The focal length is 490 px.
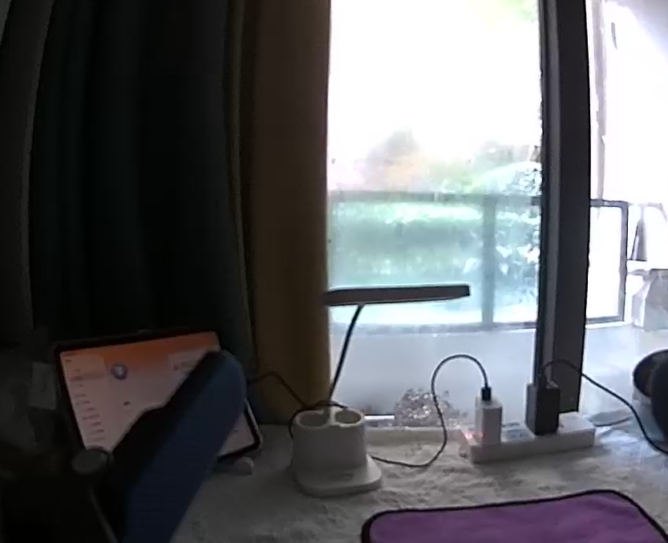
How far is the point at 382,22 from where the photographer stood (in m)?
0.740

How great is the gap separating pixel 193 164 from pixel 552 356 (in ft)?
2.139

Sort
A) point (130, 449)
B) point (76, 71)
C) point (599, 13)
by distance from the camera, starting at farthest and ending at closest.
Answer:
1. point (599, 13)
2. point (76, 71)
3. point (130, 449)

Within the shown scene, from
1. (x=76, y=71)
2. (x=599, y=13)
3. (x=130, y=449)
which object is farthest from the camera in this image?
(x=599, y=13)

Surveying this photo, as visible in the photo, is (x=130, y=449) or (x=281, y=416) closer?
(x=130, y=449)

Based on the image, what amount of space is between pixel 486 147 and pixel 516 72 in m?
0.151

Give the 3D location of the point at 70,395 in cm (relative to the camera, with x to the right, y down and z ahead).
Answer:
(-30.0, 14.2, 48.1)

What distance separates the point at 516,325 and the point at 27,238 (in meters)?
0.806

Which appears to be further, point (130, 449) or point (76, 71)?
point (76, 71)

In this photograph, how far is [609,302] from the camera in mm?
812

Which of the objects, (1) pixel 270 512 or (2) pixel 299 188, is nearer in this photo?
(1) pixel 270 512

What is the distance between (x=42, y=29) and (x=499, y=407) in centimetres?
81.2

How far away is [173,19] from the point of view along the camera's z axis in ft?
1.892

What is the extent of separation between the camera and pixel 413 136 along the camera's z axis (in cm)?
77.3

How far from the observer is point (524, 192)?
0.796 metres

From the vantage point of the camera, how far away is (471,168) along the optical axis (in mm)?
786

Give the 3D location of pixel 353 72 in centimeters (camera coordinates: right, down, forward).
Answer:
(2.3, -32.1, 75.2)

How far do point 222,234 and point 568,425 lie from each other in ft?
1.800

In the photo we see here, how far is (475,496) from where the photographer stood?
524mm

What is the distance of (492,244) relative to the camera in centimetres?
80.9

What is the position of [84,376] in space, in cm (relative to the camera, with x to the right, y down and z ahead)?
(-29.0, 12.3, 50.2)

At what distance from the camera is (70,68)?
1.889ft

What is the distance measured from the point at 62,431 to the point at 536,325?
0.769 m
